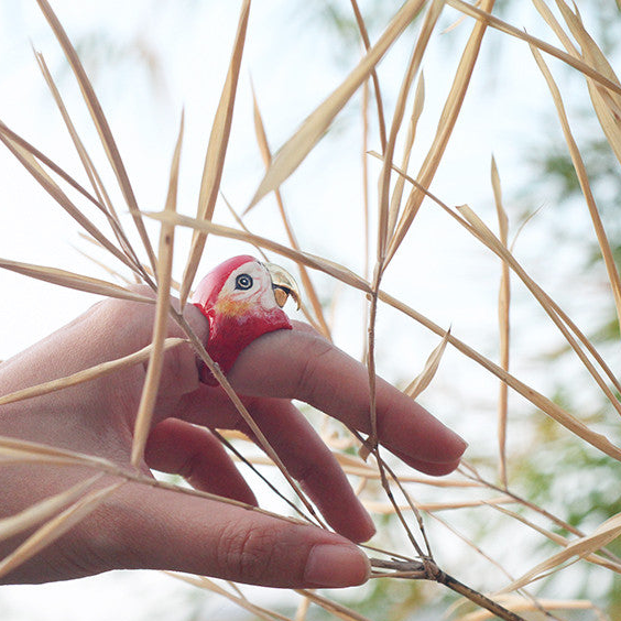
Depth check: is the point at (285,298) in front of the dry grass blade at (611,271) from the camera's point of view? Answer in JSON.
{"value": false}
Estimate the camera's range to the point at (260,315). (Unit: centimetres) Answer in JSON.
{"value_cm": 50.1}
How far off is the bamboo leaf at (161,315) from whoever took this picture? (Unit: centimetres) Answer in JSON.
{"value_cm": 32.1}
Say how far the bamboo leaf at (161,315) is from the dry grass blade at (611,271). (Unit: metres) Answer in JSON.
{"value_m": 0.155}
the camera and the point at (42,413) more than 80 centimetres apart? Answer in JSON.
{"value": false}
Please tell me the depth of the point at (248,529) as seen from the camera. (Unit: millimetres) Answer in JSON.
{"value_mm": 420}
